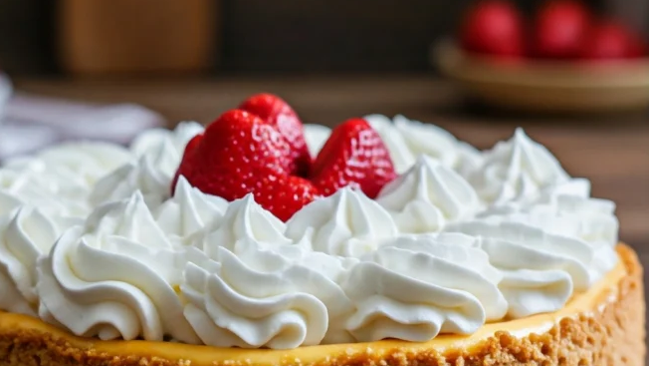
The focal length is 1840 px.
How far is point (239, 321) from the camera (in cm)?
50.8
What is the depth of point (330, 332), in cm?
51.4
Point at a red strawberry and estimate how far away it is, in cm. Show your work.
Pixel: (234, 156)
Endpoints: (177, 174), (285, 140)
Span in the image = √((285 - 177)² + (174 - 140)²) = 113 px
Actual span ≈ 3.5 cm
Distance from the camera = focal length · actual span / span in the image = 1840 · 3.5 / 113 = 57.0 cm
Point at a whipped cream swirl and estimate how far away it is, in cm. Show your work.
Pixel: (263, 296)
Endpoints: (185, 296), (344, 296)
Span in the image = 344 - 185 = 159 px
Actual span ≈ 4.4 cm
Distance from the camera = focal length · actual span / span in the image = 1840 · 4.4 / 159 = 50.9 cm
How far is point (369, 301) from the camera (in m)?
0.51
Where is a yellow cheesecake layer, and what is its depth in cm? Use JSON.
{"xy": [297, 355], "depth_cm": 50.3}
